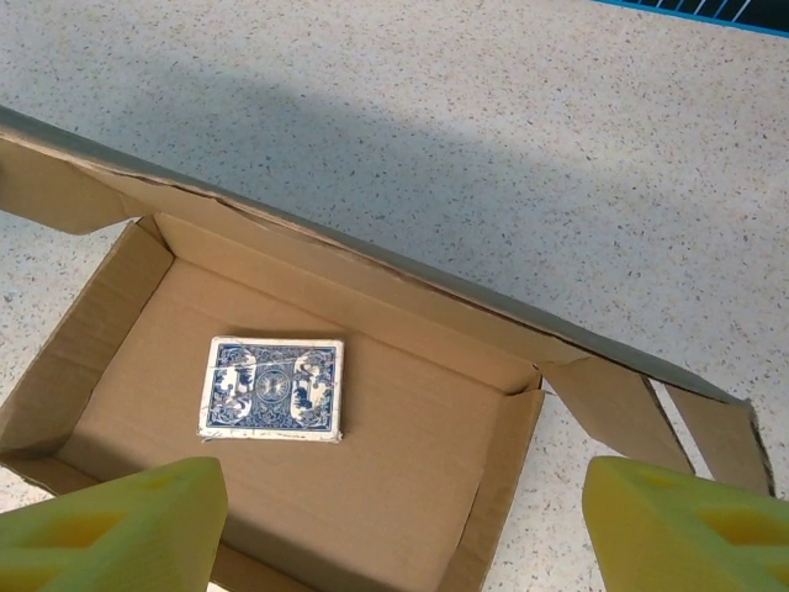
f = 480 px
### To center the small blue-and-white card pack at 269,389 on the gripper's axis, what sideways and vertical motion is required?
Move the gripper 8.5 centimetres to the left and 11.8 centimetres down.

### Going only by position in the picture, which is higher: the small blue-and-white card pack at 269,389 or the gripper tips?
The small blue-and-white card pack at 269,389 is higher in the picture.

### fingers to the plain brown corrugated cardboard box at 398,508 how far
Estimated at 23.7 centimetres.

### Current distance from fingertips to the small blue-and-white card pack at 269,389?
I estimate 23.7 centimetres.

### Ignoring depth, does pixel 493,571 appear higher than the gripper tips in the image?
No.

